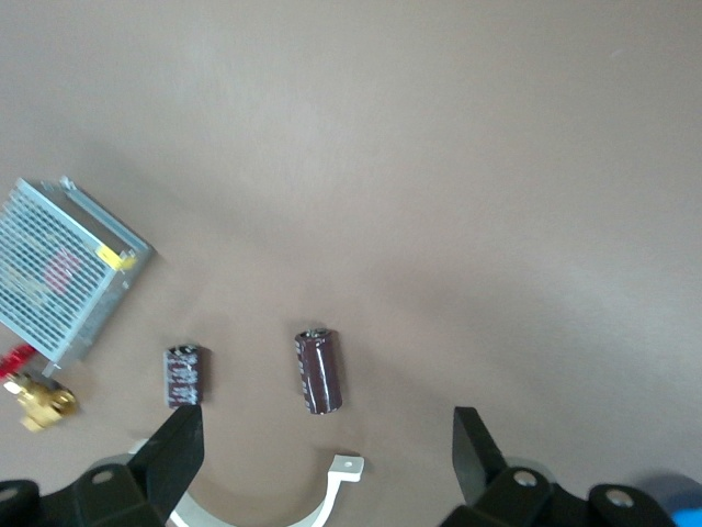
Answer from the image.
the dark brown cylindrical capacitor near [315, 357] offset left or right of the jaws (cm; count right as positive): -2.0
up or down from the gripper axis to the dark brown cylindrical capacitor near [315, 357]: down
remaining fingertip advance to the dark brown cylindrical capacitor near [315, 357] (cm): 16.6
